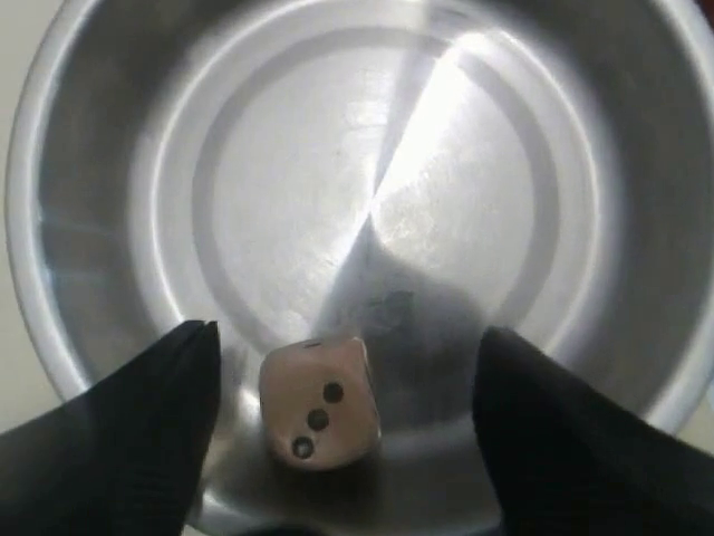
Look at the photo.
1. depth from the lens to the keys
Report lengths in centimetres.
no keys in view
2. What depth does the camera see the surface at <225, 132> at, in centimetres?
about 17.9 cm
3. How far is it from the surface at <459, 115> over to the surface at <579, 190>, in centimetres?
about 4.4 cm
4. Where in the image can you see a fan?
no fan in view
